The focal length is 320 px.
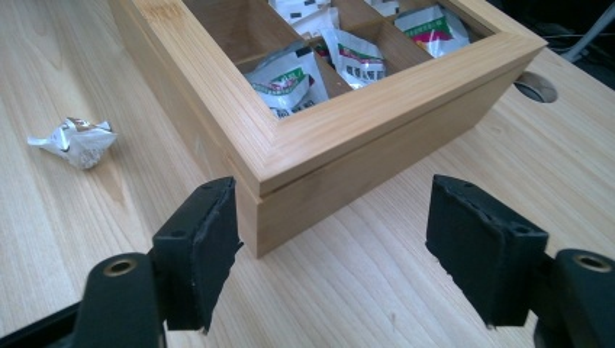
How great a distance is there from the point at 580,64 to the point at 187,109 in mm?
2122

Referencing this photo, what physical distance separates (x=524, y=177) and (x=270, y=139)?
0.772 feet

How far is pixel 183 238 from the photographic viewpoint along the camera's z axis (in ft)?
0.214

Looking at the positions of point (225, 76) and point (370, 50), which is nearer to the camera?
point (225, 76)

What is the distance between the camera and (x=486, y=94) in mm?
227

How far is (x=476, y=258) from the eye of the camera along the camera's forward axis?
0.077 meters

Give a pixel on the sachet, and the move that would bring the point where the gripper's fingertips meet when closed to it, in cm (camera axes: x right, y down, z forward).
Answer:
[77, 142], offset (-14.8, -2.8, 7.7)

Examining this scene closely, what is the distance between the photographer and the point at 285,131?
13.8 centimetres

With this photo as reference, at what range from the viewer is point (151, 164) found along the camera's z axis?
219 mm

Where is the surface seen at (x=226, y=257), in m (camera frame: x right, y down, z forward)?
(-0.022, 0.023, 0.088)

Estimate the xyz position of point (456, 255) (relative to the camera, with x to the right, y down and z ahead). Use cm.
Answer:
(4.1, 2.2, 8.6)

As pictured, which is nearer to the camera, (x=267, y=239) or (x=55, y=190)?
(x=267, y=239)

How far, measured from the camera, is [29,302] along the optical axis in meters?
0.166

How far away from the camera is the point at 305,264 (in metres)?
0.197

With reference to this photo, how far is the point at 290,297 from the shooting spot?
0.185m

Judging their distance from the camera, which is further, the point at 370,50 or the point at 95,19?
the point at 95,19

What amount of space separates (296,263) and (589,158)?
287mm

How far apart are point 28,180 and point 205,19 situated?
0.514 ft
